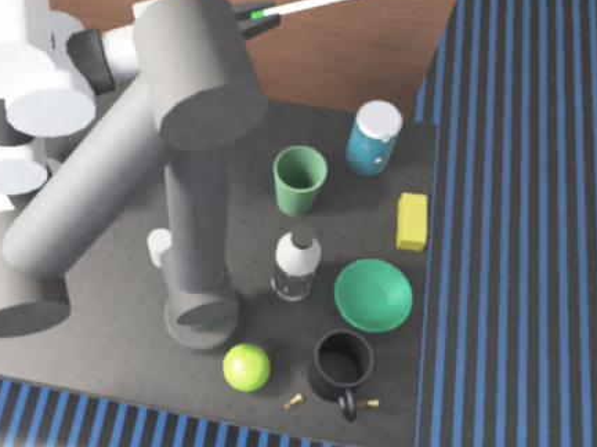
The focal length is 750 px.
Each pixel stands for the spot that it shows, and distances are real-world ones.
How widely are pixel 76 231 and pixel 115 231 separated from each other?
57.0 centimetres

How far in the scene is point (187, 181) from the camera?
2.085 feet

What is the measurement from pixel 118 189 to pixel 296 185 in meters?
0.644

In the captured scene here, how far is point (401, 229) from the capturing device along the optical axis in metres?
1.148

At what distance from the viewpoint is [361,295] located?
3.688ft

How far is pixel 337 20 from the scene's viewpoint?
1.420m

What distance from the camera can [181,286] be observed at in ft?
2.919

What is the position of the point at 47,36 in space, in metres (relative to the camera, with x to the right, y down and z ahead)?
(-0.268, -0.201, 0.769)

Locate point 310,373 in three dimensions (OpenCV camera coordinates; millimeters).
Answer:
(15, 205, 1037)

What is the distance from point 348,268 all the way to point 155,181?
1.102 ft

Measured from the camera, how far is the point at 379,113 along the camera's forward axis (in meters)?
1.118

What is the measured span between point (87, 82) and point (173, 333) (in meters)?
0.395

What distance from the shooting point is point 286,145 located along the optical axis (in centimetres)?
122.4

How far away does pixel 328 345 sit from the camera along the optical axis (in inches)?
41.25
